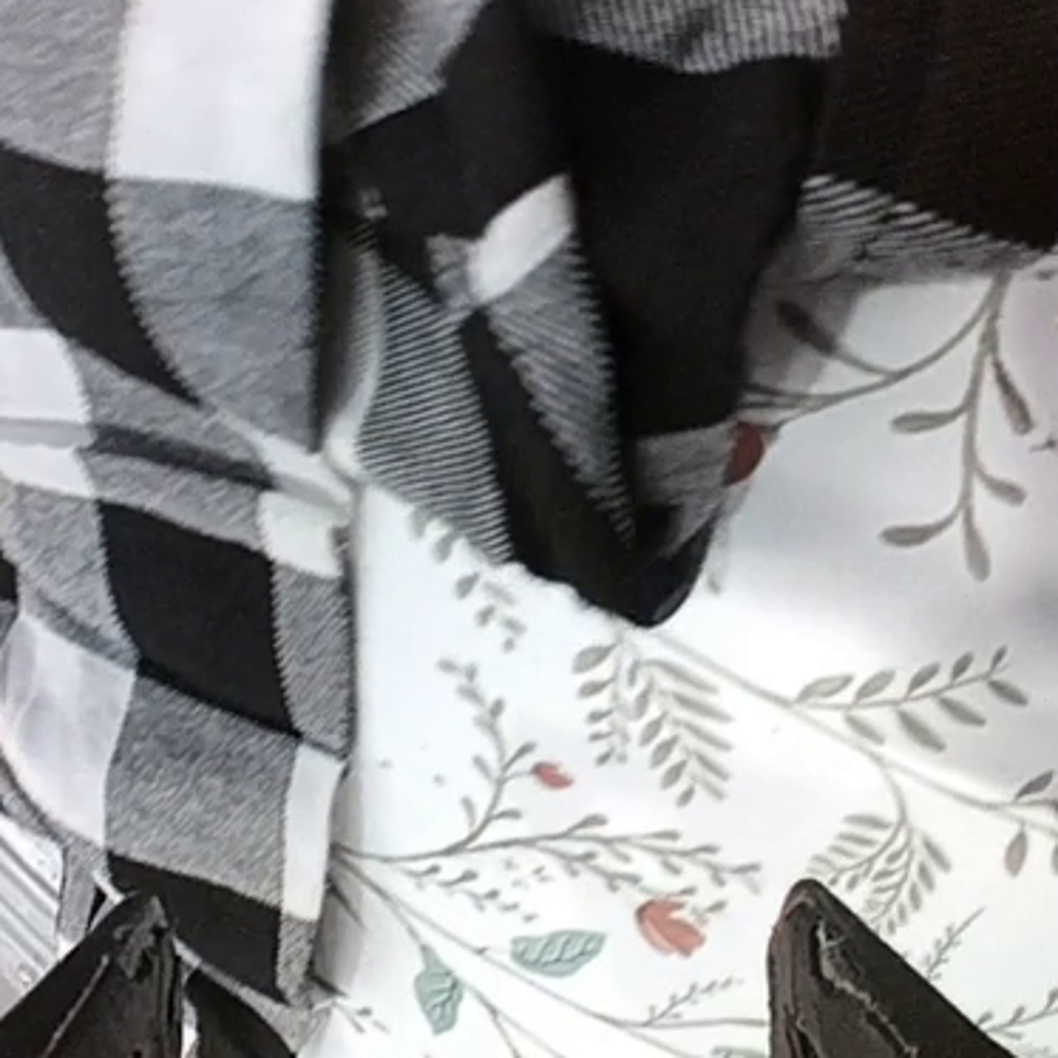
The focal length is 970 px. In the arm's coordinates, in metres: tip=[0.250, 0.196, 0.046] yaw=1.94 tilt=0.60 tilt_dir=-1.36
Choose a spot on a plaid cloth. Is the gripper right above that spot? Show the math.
Plaid cloth: pixel (216, 109)
Where the gripper would land: (649, 726)
Gap right in the image ≈ -0.039 m
Gap up in the image ≈ 0.083 m
Image right, in the arm's axes = (cos(yaw), sin(yaw)) = (cos(1.94), sin(1.94)) = (-0.361, 0.933)
Image up, in the arm's axes = (-sin(yaw), cos(yaw)) = (-0.933, -0.361)
Move = gap right * image right + gap up * image up = -0.039 * (-0.361, 0.933) + 0.083 * (-0.933, -0.361) = (-0.063, -0.066) m
Goal = tip + move = (0.250, 0.196) + (-0.063, -0.066) = (0.187, 0.130) m
Distance to move = sqrt((-0.063)^2 + (-0.066)^2) = 0.091 m
Lined up (within 0.02 m)? 0.091 >= 0.02, so no
